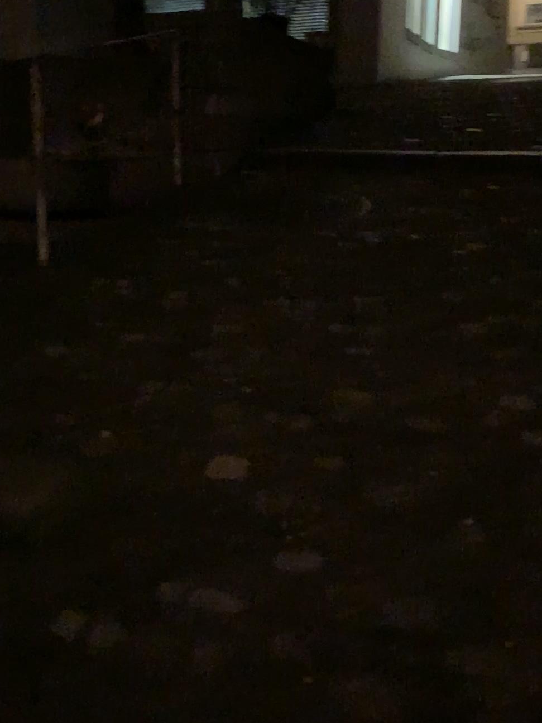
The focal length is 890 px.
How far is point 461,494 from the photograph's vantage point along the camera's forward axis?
2.03 m

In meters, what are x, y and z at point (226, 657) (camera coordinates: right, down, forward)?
(-0.08, 0.52, 1.61)

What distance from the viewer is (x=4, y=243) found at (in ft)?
13.4

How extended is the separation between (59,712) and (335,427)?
1.03 metres

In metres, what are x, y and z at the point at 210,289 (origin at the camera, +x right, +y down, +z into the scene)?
(-0.22, -0.26, 3.14)

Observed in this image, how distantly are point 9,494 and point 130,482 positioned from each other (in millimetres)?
275

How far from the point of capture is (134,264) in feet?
11.2

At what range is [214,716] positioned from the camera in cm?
149

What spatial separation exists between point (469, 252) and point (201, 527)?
1.95 metres

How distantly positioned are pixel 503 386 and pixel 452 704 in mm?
1143

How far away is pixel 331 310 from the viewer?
2.95 m

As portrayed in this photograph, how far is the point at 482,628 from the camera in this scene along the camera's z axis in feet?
5.48

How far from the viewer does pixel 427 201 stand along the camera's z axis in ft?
13.5

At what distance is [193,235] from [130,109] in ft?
4.82

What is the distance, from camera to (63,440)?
226cm

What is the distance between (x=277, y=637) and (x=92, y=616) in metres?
0.35

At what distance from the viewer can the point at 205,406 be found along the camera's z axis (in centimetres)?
240

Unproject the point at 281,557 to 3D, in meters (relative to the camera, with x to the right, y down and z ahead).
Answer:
(0.02, 0.40, 1.86)
